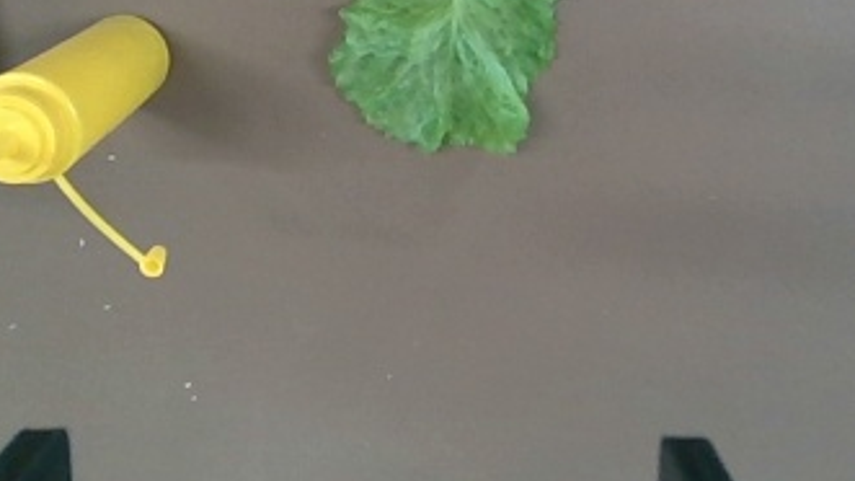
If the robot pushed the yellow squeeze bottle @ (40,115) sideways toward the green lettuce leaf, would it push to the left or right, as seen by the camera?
right

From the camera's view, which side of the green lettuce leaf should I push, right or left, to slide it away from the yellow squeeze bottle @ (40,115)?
left

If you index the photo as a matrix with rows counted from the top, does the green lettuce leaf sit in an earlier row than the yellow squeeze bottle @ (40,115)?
yes

